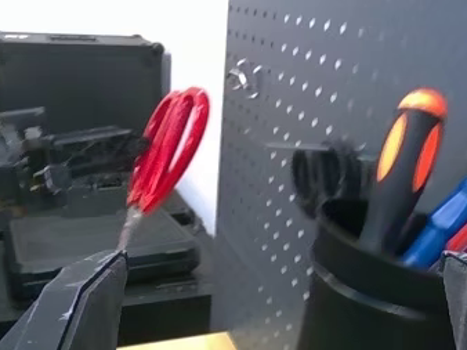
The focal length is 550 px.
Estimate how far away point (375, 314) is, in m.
0.208
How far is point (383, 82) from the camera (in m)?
0.349
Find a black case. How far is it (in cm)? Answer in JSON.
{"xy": [93, 80], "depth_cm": 145.6}
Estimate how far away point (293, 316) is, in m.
0.500
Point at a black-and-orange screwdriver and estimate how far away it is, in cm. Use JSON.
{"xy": [409, 150], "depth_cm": 24.9}
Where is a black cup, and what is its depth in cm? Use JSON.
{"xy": [376, 342], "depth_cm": 21.3}
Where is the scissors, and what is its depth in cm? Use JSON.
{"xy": [183, 111], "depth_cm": 34.2}
